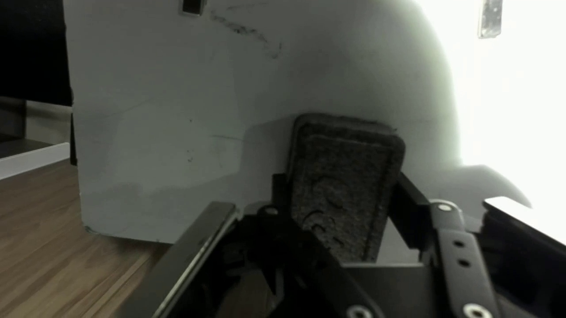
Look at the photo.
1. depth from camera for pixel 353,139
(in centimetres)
14.7 centimetres
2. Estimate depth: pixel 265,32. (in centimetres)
16.3 centimetres
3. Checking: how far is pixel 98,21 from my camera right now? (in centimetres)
16.9 centimetres
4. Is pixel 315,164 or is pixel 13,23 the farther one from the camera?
pixel 13,23
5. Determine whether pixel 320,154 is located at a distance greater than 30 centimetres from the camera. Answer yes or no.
no
